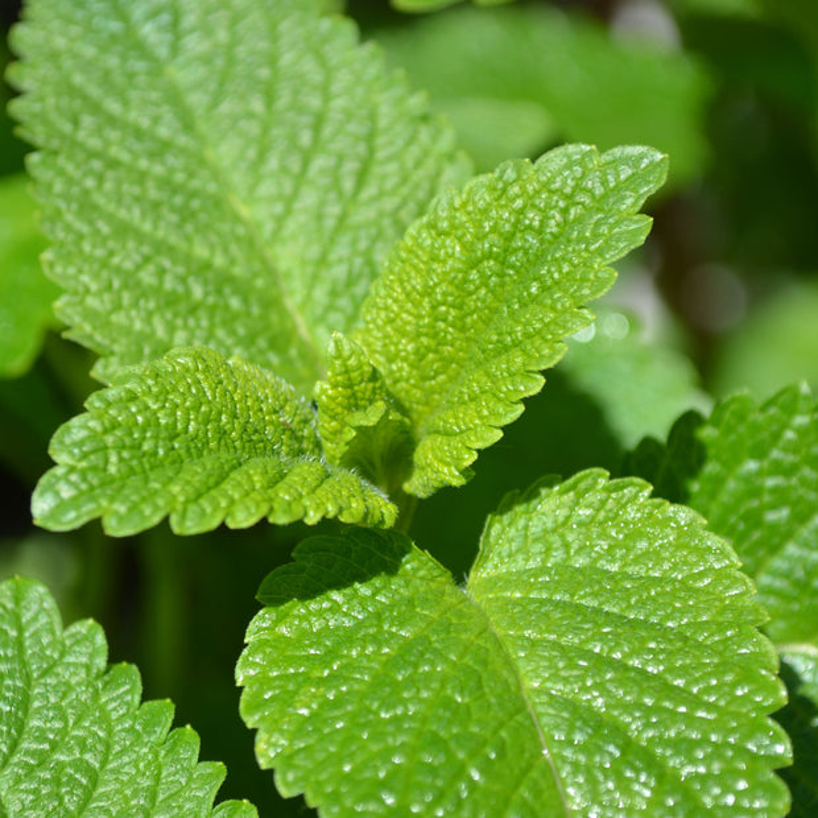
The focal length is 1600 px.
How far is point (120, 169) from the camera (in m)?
0.14
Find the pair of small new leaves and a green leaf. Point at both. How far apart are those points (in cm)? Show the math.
Pair of small new leaves: at (376, 377), depth ≈ 12.1 cm
Green leaf: at (523, 669), depth ≈ 11.0 cm
Difference in the image plane ≈ 2.3 cm
Depth difference = 12.1 - 11.0 = 1.1 cm
Total distance = √(difference in the image plane² + depth difference²) = √(2.3² + 1.1²) = 2.5 cm
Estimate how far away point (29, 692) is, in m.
0.12
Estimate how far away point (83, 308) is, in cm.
12.9
